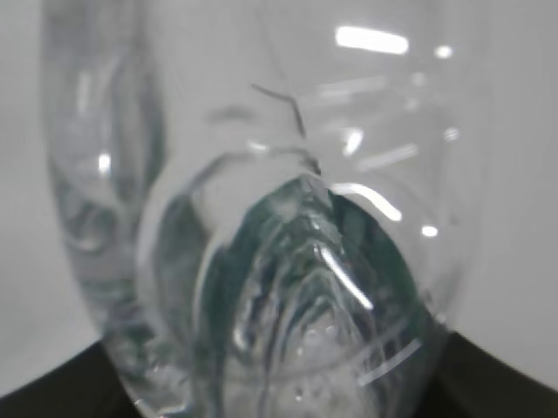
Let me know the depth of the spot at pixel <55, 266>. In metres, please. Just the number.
0.226

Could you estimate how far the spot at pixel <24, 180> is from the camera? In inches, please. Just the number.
8.4

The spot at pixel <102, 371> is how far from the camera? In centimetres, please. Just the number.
7.0

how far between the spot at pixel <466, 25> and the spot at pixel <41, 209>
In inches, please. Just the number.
13.9

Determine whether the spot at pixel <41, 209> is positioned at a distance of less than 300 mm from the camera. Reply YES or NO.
YES.

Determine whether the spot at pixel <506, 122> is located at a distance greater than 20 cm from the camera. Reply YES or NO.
YES.

